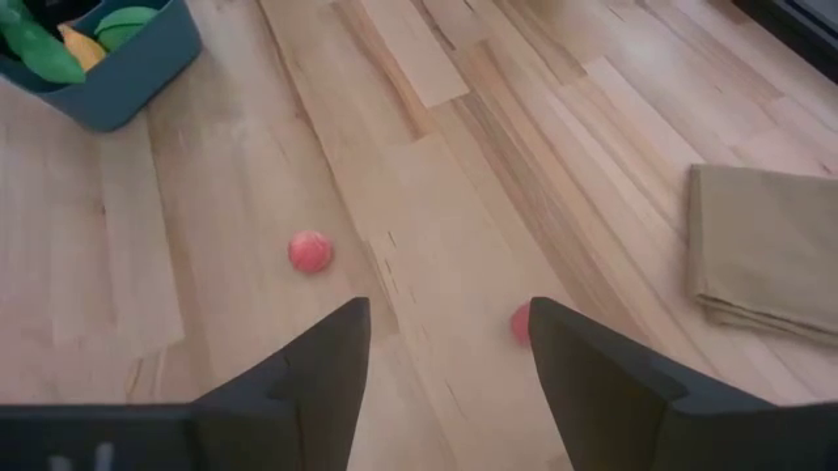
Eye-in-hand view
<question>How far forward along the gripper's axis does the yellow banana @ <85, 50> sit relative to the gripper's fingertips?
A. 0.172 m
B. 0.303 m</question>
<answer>B.</answer>
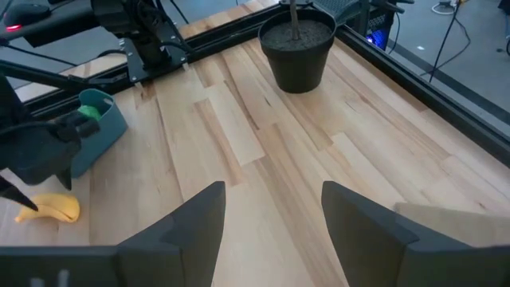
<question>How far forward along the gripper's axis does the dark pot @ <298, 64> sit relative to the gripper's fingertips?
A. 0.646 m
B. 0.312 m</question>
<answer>B.</answer>
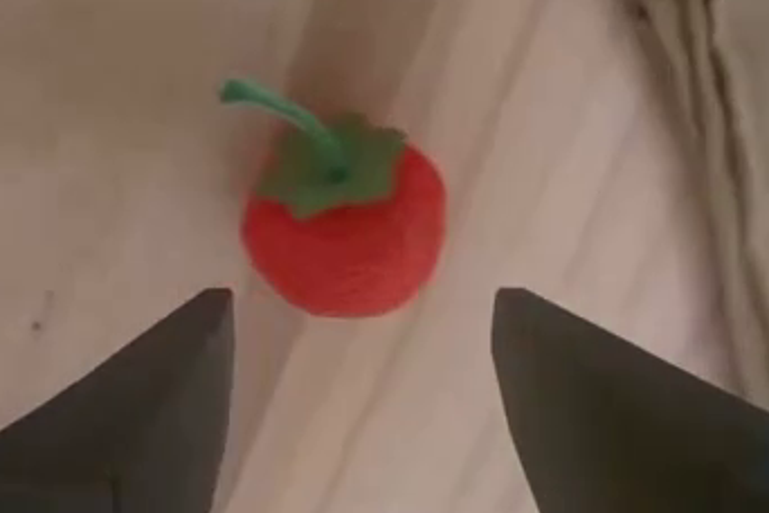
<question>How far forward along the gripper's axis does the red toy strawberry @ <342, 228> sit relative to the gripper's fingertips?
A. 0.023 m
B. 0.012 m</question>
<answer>A.</answer>
